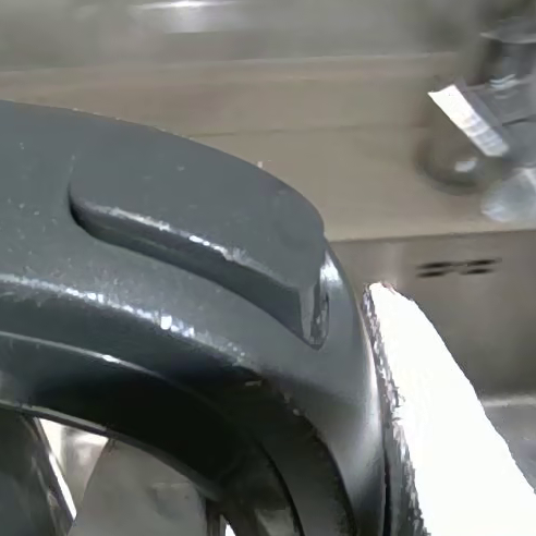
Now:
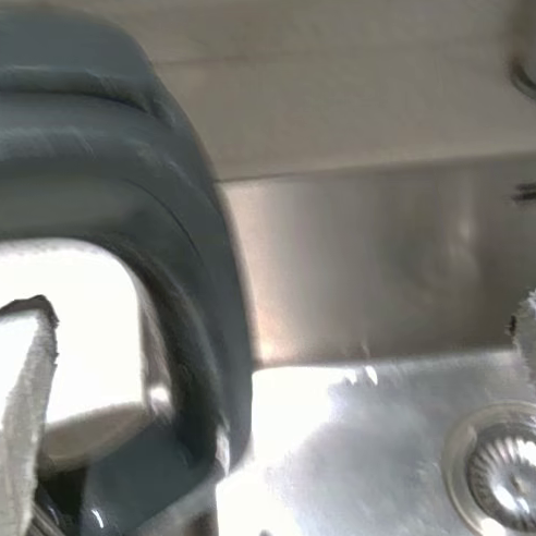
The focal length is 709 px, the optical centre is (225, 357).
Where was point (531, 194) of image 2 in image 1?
[433, 273]
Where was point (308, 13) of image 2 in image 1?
[235, 100]
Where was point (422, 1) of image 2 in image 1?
[338, 93]
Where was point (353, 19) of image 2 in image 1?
[276, 106]
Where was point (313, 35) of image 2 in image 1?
[239, 118]
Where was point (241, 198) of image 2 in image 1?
hidden
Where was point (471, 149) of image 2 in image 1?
[377, 231]
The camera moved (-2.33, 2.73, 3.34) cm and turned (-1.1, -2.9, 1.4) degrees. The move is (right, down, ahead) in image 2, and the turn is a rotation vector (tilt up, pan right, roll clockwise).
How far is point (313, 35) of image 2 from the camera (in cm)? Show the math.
Same point in image 1: (239, 118)
Lens distortion: small
Without the rotation = (239, 118) rotated by (1.1, 2.9, -1.4) degrees = (269, 102)
Disparity in y = 102 - 35 = 67 px
Pixels from centre = 102 - 357 = -255 px
Depth = (focal length * move down - pixels from centre * move ahead) / disparity = (709 * 2.73 - (-255) * 3.34) / 67 = (1935.57 - (-851.7)) / 67 = 2787.27 / 67 = 41.6 cm
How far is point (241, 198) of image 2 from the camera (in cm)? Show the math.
Same point in image 1: hidden, so can't triangulate
Estimated depth ~ 38.3 cm
